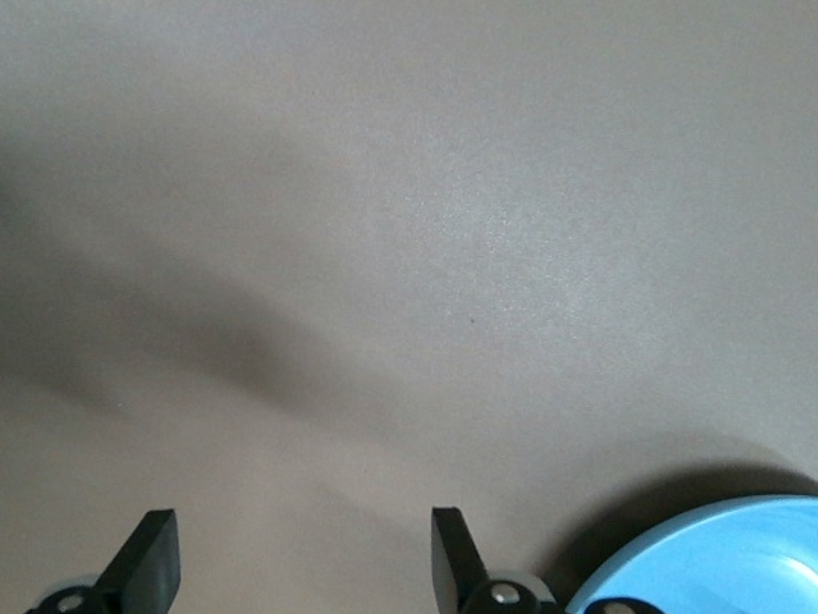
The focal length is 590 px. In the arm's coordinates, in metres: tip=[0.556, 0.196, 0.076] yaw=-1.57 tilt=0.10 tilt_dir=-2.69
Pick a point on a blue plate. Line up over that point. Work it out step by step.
Blue plate: pixel (733, 569)
Going straight down, the gripper lands at: (306, 419)
Gap right in the picture ≈ 0.187 m
Gap up in the picture ≈ -0.073 m
Picture right, in the arm's axes = (cos(yaw), sin(yaw)) = (cos(-1.57), sin(-1.57)) = (0.001, -1.000)
Picture up, in the arm's axes = (-sin(yaw), cos(yaw)) = (1.000, 0.001)
Move = gap right × picture right + gap up × picture up = 0.187 × (0.001, -1.000) + (-0.073) × (1.000, 0.001) = (-0.073, -0.187) m
New position = tip + move = (0.556, 0.196) + (-0.073, -0.187) = (0.483, 0.009) m
Distance to move = √((-0.073)² + (-0.187)²) = 0.201 m
Lined up before moving (within 0.02 m)? 0.201 ≥ 0.02, so no
